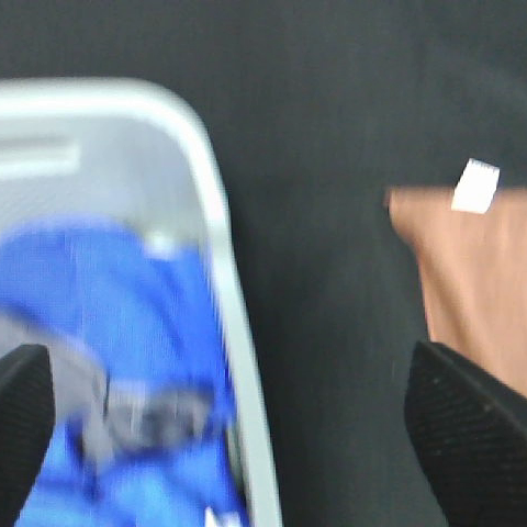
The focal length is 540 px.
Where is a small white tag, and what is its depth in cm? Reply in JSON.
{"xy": [474, 191], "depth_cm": 45.3}
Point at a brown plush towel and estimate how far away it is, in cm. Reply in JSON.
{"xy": [501, 269], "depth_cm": 43.2}
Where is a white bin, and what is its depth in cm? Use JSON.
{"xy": [118, 148], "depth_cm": 32.9}
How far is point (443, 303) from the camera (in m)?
0.428
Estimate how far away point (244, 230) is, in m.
0.448
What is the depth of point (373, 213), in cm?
45.1
